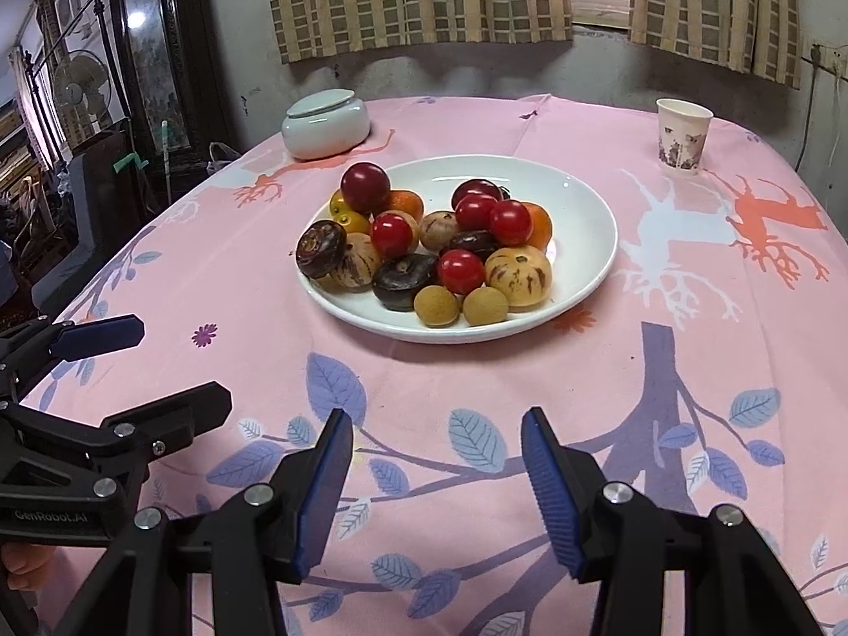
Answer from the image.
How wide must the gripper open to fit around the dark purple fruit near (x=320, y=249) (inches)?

1.6 inches

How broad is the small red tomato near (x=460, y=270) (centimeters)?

3.0 centimeters

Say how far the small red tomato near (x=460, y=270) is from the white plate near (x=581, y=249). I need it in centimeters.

11.5 centimeters

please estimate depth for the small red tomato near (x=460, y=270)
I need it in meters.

0.242 meters

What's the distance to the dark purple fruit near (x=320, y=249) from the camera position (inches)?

10.1 inches

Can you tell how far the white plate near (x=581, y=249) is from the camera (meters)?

0.295 meters

